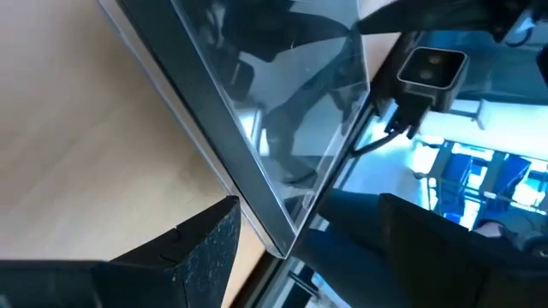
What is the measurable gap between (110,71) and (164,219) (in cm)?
6.3

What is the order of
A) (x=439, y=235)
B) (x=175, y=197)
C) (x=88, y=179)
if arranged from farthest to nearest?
(x=175, y=197) → (x=88, y=179) → (x=439, y=235)

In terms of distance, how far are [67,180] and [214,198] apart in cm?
6.3

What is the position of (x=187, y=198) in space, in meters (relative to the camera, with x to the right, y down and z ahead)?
(-0.040, 0.019, 0.125)

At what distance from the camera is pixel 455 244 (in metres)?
0.065

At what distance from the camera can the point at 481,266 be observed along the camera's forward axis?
5.6 centimetres

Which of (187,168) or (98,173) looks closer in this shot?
(98,173)

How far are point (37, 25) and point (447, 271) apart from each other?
0.403 ft

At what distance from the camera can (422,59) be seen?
0.228 m

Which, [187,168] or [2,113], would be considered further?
[187,168]

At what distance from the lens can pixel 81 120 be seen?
0.284 feet

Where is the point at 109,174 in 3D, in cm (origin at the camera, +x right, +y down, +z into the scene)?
(-5.9, 0.6, 9.7)

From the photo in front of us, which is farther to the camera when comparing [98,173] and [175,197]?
[175,197]

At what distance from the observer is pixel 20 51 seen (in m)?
0.072

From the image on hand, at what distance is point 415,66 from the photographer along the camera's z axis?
0.748 ft

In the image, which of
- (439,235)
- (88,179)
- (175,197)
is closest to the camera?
(439,235)

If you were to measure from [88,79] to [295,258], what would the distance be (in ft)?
0.598

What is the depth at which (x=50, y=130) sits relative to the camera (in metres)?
0.081

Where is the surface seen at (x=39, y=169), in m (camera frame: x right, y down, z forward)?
(-0.071, 0.004, 0.082)

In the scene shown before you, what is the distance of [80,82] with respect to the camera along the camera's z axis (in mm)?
84

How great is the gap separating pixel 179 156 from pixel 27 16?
0.063 m

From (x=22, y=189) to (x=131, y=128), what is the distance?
0.035 m

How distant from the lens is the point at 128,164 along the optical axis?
101 millimetres
